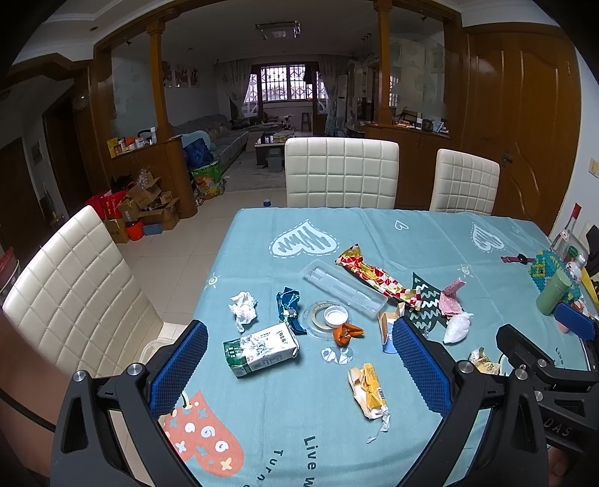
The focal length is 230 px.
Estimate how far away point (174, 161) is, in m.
1.856
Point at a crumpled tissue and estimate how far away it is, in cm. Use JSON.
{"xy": [243, 306], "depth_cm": 39.1}
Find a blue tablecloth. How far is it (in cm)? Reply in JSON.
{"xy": [300, 423], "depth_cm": 25.4}
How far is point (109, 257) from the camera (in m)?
0.471
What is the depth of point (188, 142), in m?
2.300
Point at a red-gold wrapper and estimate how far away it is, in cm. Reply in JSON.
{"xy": [378, 279], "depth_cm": 45.3}
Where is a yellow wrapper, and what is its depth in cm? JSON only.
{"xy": [369, 390], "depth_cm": 27.0}
